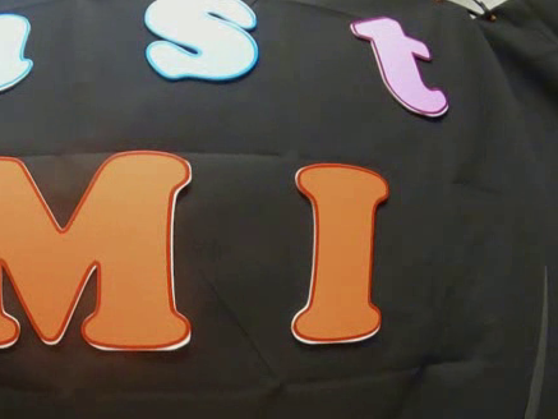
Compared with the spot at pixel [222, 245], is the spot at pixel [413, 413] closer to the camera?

No.

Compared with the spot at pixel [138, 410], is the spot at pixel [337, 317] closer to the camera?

No.

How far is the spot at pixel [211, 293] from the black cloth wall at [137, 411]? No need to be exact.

9 in.

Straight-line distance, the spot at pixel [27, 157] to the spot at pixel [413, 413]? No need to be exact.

32 in.

